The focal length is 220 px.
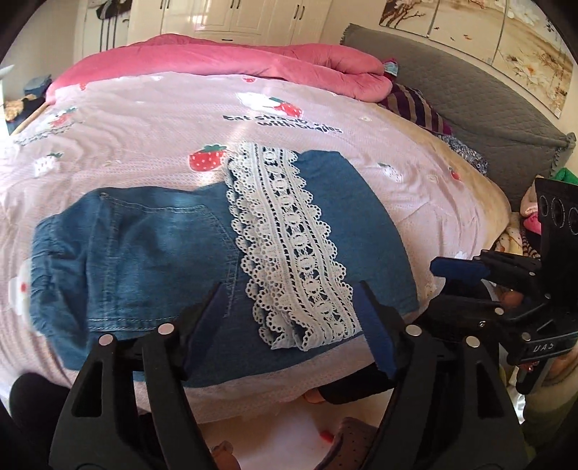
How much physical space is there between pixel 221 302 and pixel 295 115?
0.450 meters

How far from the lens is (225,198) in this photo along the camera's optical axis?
0.197 meters

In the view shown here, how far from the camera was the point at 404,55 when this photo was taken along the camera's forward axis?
3.681ft

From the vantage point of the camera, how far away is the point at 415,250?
24.5cm

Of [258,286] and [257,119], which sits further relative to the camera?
[257,119]

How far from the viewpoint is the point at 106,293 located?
94 mm

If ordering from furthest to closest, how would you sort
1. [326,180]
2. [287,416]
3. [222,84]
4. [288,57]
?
[288,57] → [222,84] → [287,416] → [326,180]

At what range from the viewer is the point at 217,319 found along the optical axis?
97mm

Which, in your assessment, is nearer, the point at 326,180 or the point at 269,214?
the point at 269,214

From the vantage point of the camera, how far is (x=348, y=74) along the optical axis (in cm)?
94.5

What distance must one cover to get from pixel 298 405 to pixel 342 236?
0.519 meters

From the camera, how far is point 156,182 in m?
0.217

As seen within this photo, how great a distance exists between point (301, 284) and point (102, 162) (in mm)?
304

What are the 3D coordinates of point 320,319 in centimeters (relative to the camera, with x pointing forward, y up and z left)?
(14.5, -6.1, -2.2)

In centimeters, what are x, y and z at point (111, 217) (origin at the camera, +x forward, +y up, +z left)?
(11.8, 0.9, 12.3)

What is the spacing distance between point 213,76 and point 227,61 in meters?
0.091

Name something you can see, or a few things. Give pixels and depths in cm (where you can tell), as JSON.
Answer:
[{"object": "pants", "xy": [202, 252], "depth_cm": 15.9}, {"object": "stitched back pocket", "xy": [163, 260], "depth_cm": 13.6}, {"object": "white lace strip", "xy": [289, 232]}, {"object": "pink strawberry bedspread", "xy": [144, 119], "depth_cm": 30.5}]

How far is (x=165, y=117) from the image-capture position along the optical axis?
0.324 meters
